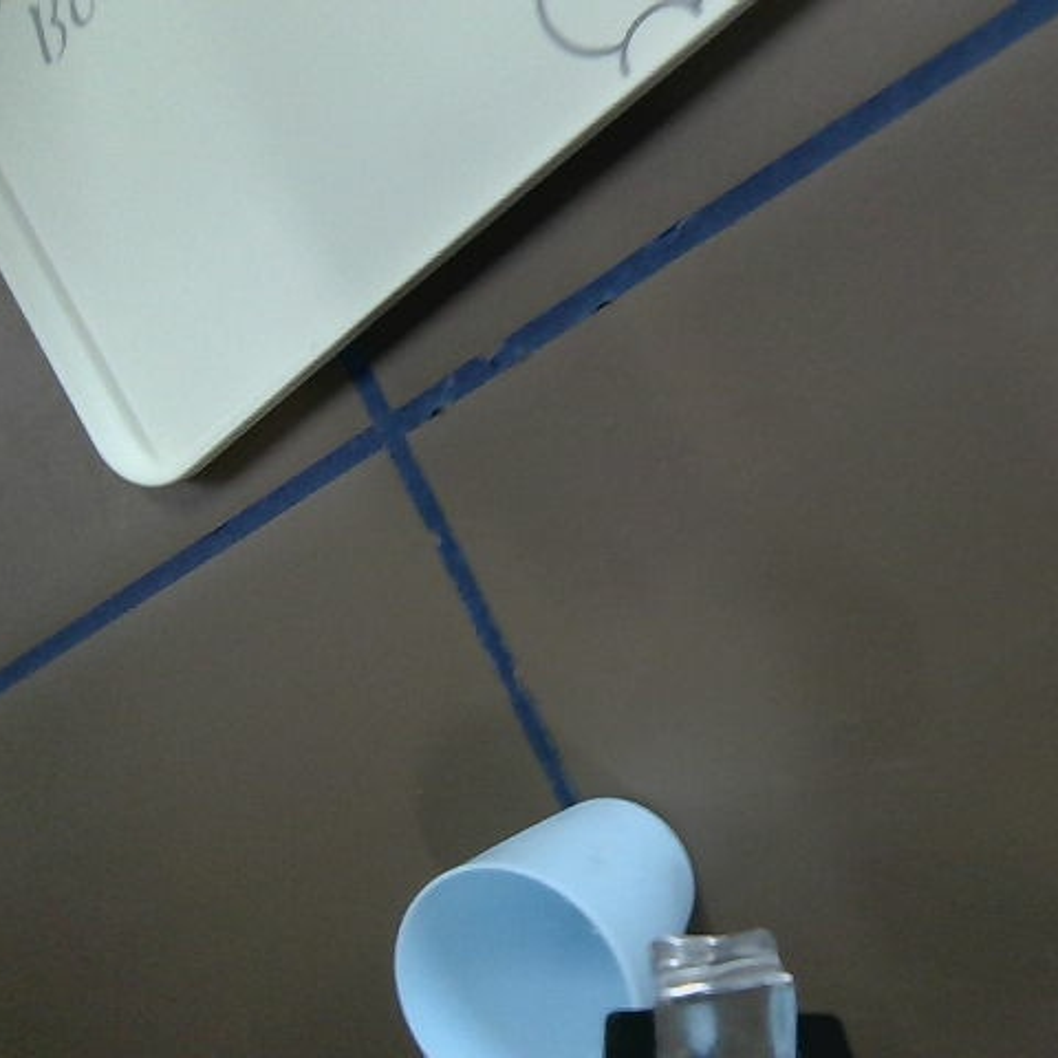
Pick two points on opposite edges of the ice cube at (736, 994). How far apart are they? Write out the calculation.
Physical size ≈ 2.1 cm
Endpoints: (655, 994), (796, 994)
Size in pixels = 796 − 655 = 141 px
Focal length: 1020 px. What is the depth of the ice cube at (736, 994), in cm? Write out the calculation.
Depth = focal length × physical size / size in pixels = 1020 × 2.1 / 141 = 15.2 cm
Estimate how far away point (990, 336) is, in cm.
30.0
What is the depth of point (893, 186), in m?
0.305
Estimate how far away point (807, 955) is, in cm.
34.2
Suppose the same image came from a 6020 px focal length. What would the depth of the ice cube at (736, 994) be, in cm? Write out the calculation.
Depth = focal length × physical size / size in pixels = 6020 × 2.1 / 141 = 89.7 cm
